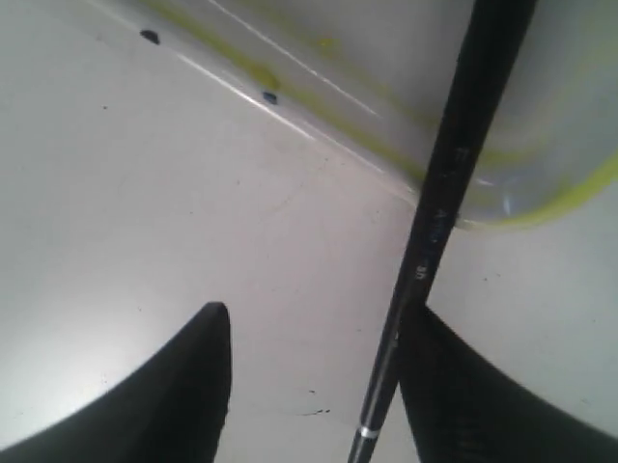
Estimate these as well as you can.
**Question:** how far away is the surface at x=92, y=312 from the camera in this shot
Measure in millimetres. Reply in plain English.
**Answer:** Looks like 206 mm.

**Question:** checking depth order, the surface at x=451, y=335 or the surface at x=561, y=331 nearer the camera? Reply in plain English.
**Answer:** The surface at x=451, y=335 is closer.

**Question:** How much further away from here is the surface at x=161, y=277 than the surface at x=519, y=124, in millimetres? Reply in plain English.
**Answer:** It's 50 mm farther away.

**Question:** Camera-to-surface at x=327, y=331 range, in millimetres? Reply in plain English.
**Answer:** I'd say 200 mm.

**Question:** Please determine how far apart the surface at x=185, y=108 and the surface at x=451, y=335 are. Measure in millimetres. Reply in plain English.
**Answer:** It's about 102 mm.

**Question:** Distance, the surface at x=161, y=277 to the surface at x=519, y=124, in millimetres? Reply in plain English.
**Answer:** I get 141 mm.

